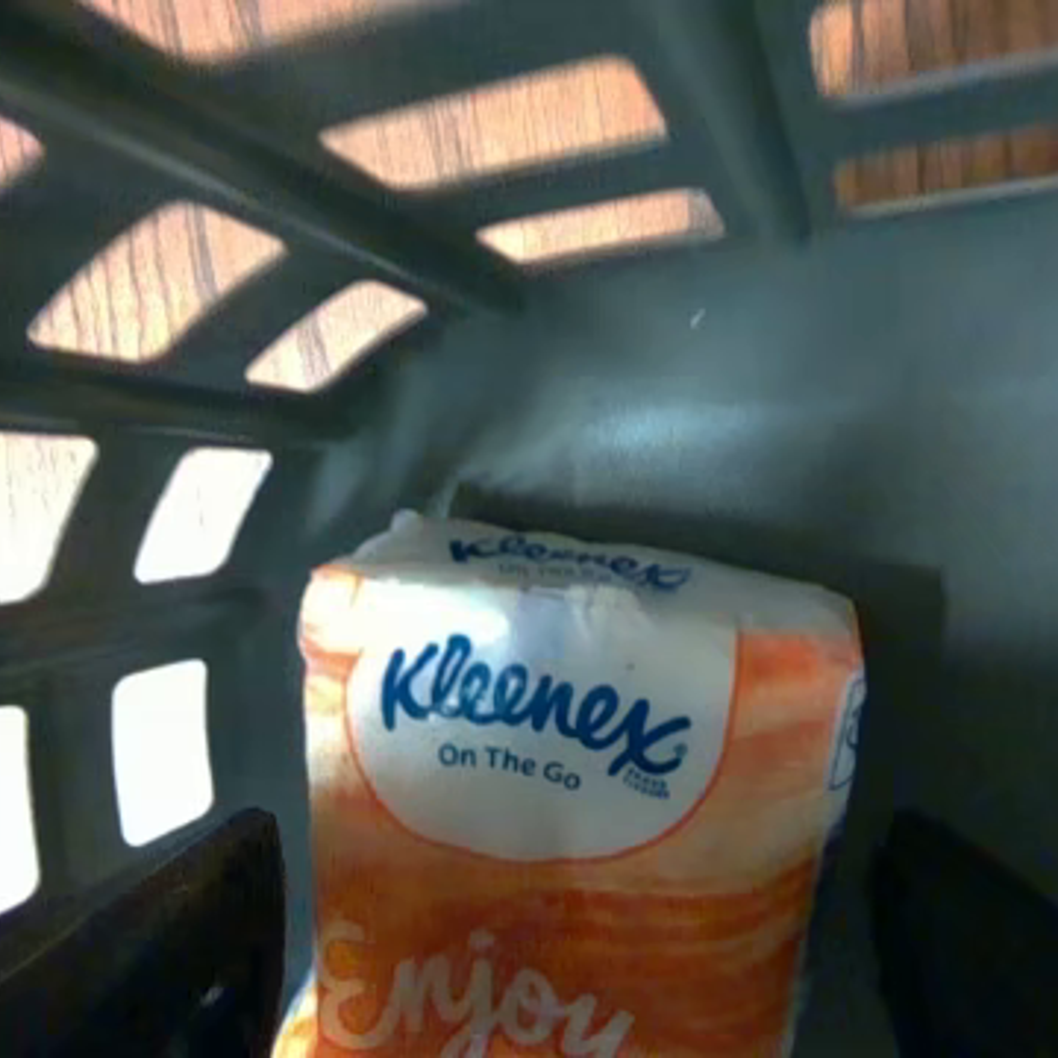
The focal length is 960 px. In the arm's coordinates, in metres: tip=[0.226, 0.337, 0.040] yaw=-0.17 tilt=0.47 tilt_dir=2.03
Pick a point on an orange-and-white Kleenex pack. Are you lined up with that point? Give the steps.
Orange-and-white Kleenex pack: at (586, 700)
Where the gripper would land: (561, 868)
Offset right in the picture: about 0.005 m
Offset up in the picture: about 0.020 m
Picture right, in the arm's axes = (cos(yaw), sin(yaw)) = (cos(-0.17), sin(-0.17)) = (0.986, -0.169)
Picture up, in the arm's axes = (-sin(yaw), cos(yaw)) = (0.169, 0.986)
Move = offset right * picture right + offset up * picture up = 0.005 * (0.986, -0.169) + 0.020 * (0.169, 0.986) = (0.008, 0.019) m
Target = tip + move = (0.226, 0.337) + (0.008, 0.019) = (0.234, 0.356) m
Length of the move = sqrt(0.008^2 + 0.019^2) = 0.021 m
Lined up (within 0.02 m)? 0.021 >= 0.02, so no
